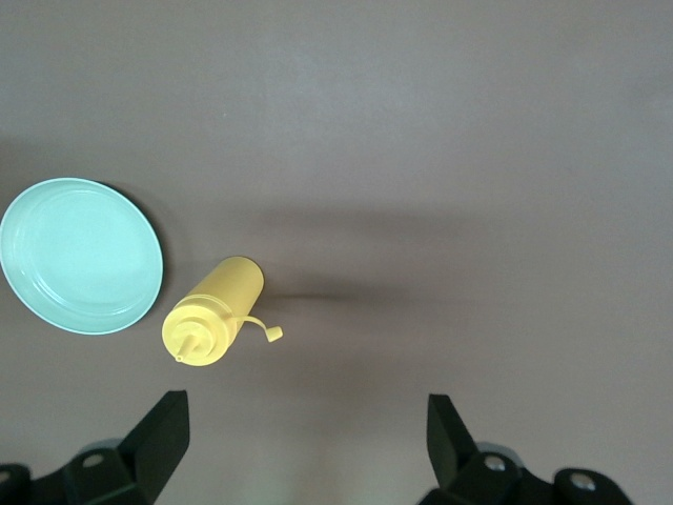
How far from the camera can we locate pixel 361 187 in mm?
495

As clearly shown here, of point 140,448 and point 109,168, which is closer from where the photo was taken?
point 140,448

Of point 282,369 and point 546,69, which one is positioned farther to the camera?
point 282,369

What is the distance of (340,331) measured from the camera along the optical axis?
1.786ft

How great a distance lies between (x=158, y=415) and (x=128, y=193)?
43.8 cm

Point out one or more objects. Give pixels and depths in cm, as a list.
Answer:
- bottle [216, 308]: 37.1 cm
- mint plate [80, 257]: 51.4 cm

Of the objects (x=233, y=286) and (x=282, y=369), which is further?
(x=282, y=369)

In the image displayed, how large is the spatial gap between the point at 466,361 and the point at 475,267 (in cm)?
13.4

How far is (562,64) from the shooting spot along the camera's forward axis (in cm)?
45.7

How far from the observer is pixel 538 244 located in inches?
20.17

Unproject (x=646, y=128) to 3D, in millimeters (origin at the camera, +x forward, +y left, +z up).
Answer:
(475, -362, 148)

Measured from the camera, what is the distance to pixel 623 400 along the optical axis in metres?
0.571

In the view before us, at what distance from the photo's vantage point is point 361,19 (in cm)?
44.7

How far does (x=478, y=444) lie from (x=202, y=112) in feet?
1.919

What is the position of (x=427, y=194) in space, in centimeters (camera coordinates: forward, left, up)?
(49.6, -10.8, 7.3)

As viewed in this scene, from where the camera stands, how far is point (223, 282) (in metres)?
0.425

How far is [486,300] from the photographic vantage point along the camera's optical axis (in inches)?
20.93

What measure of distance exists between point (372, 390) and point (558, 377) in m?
0.260
